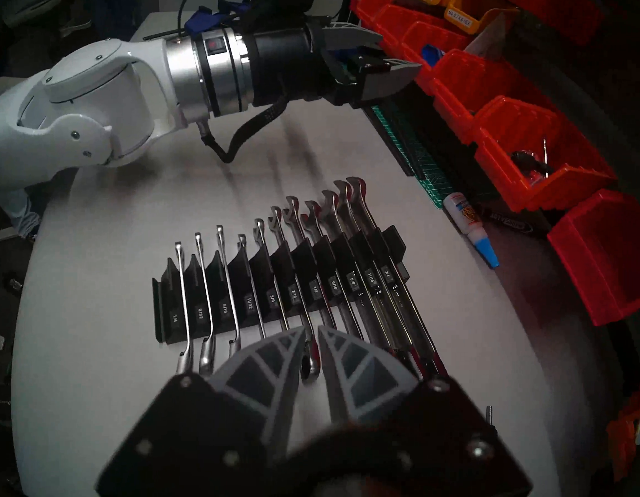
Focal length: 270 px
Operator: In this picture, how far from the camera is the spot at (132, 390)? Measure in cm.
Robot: around 17.2 cm
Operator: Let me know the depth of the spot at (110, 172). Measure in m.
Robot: around 0.270 m
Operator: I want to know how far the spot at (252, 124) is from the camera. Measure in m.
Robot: around 0.208 m
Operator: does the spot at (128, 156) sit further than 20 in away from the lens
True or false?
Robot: false
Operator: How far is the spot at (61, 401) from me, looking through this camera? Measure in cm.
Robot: around 15.0 cm
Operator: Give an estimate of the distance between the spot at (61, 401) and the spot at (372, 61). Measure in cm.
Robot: around 36.2 cm
